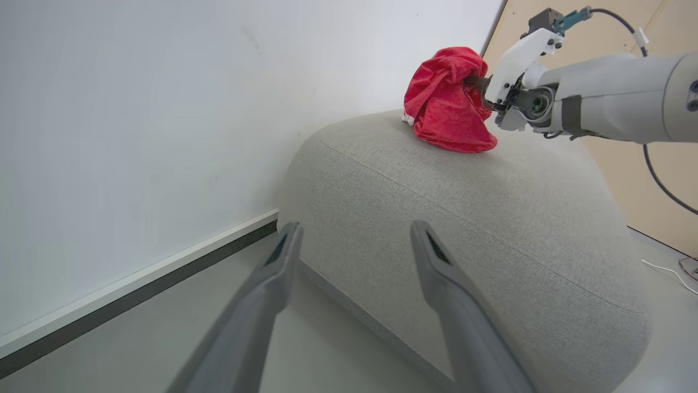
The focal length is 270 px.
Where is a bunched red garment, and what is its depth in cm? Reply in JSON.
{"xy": [445, 104], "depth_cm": 41.8}
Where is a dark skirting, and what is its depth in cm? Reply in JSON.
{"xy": [140, 294], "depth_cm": 46.7}
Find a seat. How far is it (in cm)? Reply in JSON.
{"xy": [463, 207], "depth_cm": 34.6}
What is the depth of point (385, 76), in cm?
76.2
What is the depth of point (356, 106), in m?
0.726
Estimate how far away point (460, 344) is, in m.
0.071
